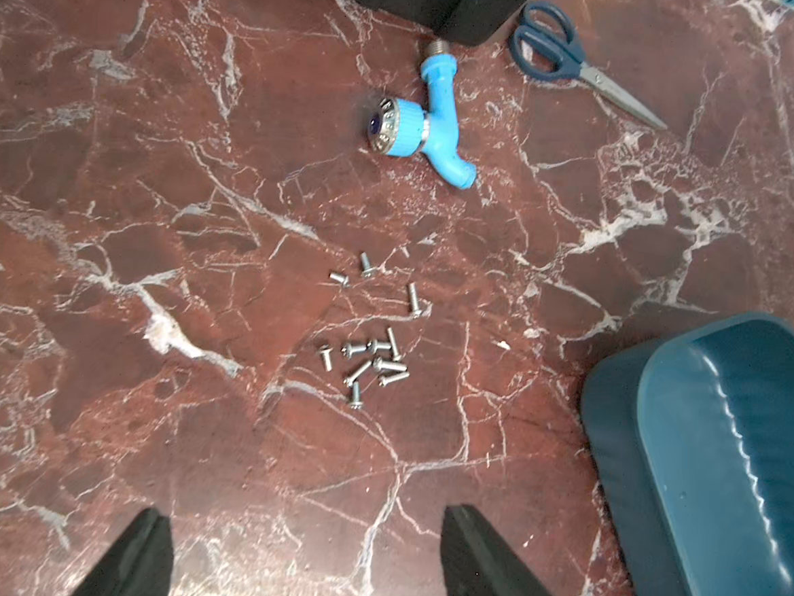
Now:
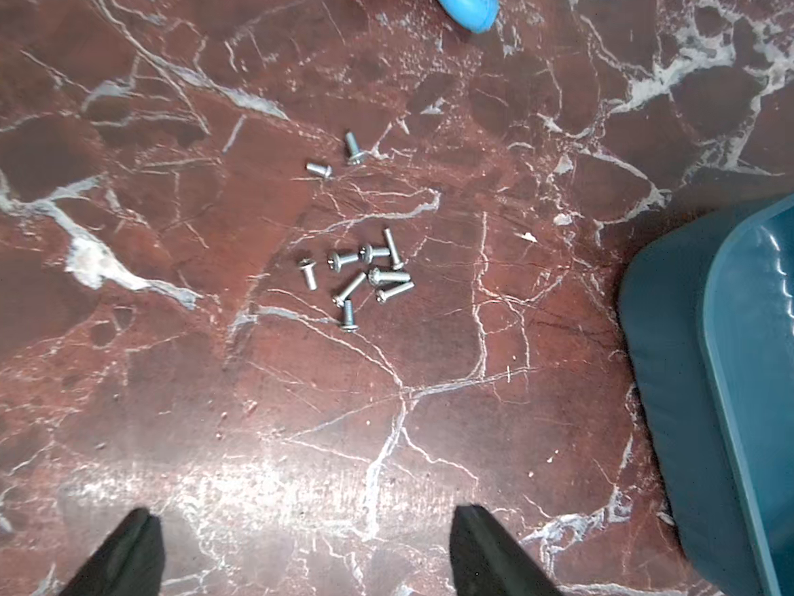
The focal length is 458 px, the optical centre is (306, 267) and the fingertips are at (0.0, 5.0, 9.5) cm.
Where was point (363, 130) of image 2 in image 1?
[373, 252]
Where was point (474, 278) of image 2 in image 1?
[458, 374]
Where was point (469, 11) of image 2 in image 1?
[455, 174]
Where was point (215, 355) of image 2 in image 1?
[248, 417]
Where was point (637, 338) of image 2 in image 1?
[596, 438]
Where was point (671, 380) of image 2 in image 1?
[624, 476]
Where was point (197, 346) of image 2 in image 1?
[234, 408]
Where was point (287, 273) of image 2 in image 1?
[309, 355]
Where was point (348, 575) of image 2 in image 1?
out of view
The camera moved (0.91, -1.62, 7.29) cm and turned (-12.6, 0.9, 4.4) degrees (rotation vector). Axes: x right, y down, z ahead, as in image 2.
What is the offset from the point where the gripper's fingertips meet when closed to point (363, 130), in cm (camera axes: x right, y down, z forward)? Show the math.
Match in image 1: (373, 252)
Lens distortion: small, but non-square pixels can throw off triangulation
Estimated depth ≈ 25.8 cm
Right of the camera ≈ 3.2 cm
Down from the camera ≈ -7.2 cm
From the fingertips = (right, down, depth) - fingertips = (3.2, -7.2, 25.8) - (0.0, 5.0, 9.5) = (3.2, -12.2, 16.3) cm
Between the fingers? no
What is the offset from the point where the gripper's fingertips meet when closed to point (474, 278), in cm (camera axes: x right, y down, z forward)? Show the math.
Match in image 1: (458, 374)
Lens distortion: small
Without the rotation = (458, 374) rotated by (12.6, -0.9, -4.4) degrees = (450, 260)
Parallax in x = 450 - 474 = -24 px
Pixels from centre = 450 - 306 = 144 px
Depth = (focal length * move right - pixels from centre * move ahead) / parallax = (458 * 0.91 - 144 * 7.29) / (-24) = (416.78 - 1049.76) / (-24) = -632.98 / (-24) = 26.4 cm
Right of the camera = (x - centre x) * depth / focal length = (474 - 306) * 26.4 / 458 = 9.7 cm
Down from the camera = (y - centre y) * depth / focal length = (278 - 267) * 26.4 / 458 = 0.6 cm
From the fingertips = (right, down, depth) - fingertips = (9.7, 0.6, 26.4) - (0.0, 5.0, 9.5) = (9.7, -4.4, 16.9) cm
Between the fingers? no
